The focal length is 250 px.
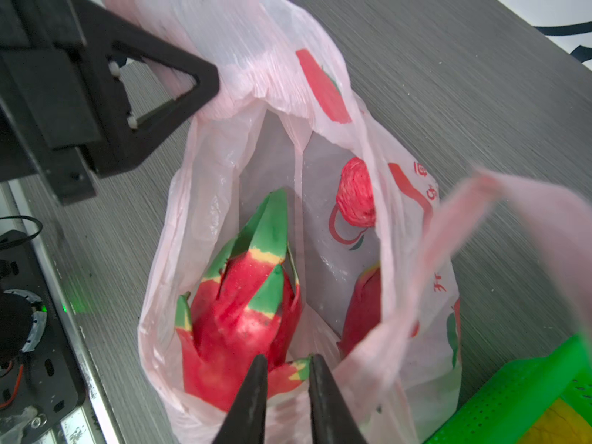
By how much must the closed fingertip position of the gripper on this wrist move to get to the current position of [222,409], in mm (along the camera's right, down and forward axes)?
(-42, 48, 45)

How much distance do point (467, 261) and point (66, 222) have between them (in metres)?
0.462

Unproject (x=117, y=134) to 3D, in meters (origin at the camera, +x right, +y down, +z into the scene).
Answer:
(-0.082, -0.038, 0.114)

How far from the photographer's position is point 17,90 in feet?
0.264

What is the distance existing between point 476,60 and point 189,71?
15.82 inches

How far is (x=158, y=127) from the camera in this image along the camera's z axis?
133mm

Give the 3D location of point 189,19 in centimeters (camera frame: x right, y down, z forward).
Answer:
(-5.9, -10.4, 13.7)

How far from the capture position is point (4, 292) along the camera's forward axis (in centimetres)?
25.2

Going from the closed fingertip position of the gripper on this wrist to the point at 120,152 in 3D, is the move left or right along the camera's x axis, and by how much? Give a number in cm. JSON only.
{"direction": "left", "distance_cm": 8.4}

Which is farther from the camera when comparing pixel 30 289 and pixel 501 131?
pixel 501 131

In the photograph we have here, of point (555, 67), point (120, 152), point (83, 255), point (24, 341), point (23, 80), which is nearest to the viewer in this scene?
point (23, 80)

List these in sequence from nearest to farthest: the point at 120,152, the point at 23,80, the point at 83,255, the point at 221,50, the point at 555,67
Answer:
the point at 23,80
the point at 120,152
the point at 221,50
the point at 83,255
the point at 555,67

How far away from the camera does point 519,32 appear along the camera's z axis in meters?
0.366

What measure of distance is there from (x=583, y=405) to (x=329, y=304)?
0.235m

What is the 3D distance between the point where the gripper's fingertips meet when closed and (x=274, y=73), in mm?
148

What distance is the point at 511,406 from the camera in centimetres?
15.1

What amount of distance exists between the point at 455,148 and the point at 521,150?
0.266ft

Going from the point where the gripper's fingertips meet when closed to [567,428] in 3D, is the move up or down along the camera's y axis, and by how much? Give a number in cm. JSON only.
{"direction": "down", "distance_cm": 11.1}

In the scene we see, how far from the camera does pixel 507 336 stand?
0.809ft

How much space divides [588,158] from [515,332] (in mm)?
228

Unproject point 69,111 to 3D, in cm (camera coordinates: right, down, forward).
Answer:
(-8.3, -3.8, 9.1)

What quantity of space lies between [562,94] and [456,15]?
180 millimetres

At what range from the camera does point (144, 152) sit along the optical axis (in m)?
0.129

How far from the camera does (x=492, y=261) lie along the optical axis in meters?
0.268

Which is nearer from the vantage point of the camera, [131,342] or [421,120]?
[131,342]

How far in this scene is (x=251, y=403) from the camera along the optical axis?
2.74 inches

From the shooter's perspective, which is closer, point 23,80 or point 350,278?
point 23,80
